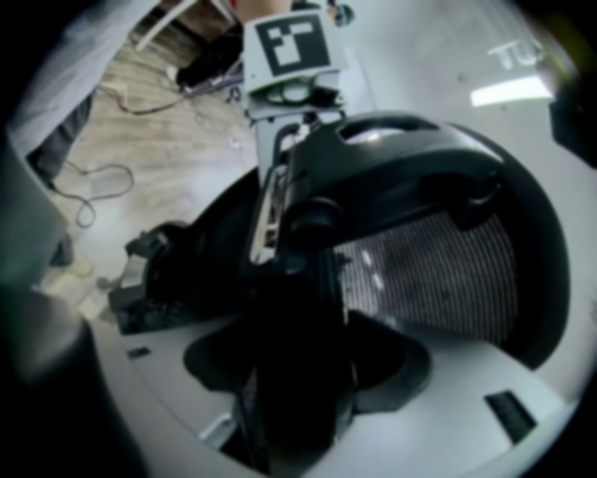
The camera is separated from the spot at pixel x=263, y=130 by 14.7 centimetres.
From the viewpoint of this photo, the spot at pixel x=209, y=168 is 153.7 centimetres away.
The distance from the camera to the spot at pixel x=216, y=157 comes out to 166.1 centimetres.
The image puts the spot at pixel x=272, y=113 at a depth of 13.7 centimetres.
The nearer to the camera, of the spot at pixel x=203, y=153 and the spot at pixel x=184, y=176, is the spot at pixel x=184, y=176.
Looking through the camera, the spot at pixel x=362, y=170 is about 6.2 centimetres away.
